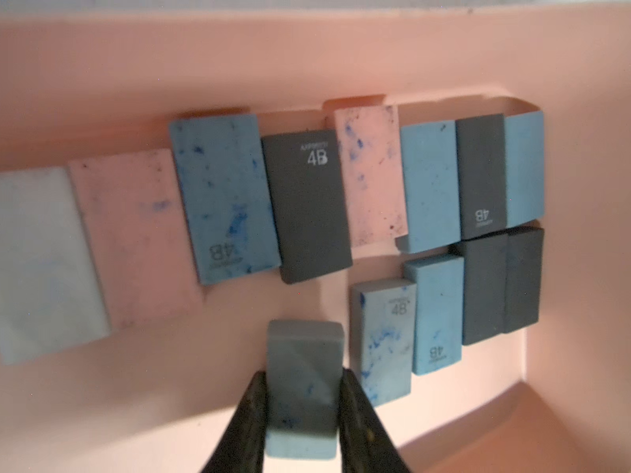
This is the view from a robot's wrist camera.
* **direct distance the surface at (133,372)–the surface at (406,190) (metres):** 0.109
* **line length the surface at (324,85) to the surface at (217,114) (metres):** 0.033
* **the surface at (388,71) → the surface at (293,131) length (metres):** 0.033
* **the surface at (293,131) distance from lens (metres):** 0.088
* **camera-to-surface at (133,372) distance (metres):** 0.083
